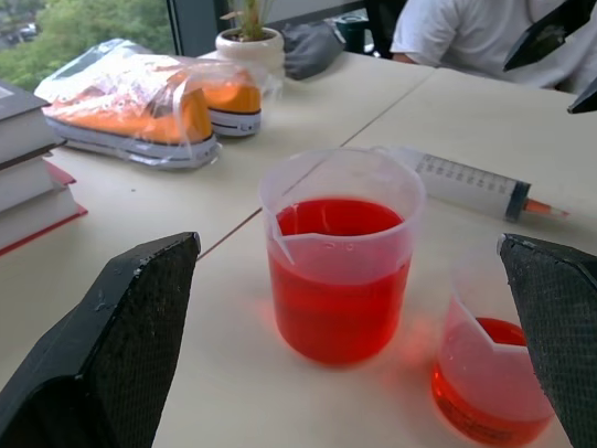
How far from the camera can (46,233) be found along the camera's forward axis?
36.9 centimetres

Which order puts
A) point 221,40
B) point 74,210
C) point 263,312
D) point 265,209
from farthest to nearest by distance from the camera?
point 221,40
point 74,210
point 263,312
point 265,209

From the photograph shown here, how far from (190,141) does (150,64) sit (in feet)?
0.36

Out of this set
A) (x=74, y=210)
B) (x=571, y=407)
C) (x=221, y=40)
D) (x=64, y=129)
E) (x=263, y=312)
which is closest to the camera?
(x=571, y=407)

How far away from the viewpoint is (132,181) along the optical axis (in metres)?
0.43

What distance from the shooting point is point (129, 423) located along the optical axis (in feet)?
0.22

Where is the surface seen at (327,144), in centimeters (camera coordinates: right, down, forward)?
(3.3, -9.1, 49.5)

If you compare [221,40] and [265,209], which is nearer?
[265,209]

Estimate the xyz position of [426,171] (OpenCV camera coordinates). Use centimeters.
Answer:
(11.7, -4.9, 39.8)

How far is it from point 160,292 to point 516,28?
1073 millimetres

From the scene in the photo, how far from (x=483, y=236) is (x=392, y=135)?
0.20 m

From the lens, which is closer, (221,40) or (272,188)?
(272,188)

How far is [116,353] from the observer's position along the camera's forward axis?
0.06 meters

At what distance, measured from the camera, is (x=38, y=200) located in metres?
0.35

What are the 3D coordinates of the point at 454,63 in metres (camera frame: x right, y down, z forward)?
(0.360, -0.373, 0.994)

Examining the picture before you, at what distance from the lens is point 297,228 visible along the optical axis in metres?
0.28

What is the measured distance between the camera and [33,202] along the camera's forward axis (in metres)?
0.35

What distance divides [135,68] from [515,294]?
472 millimetres

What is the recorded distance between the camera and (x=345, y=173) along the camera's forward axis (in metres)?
0.28

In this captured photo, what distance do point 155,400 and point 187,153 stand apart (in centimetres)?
37.5

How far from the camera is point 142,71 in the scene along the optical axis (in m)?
0.46

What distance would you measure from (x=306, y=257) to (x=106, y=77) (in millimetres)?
380

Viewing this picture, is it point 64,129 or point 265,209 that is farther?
point 64,129
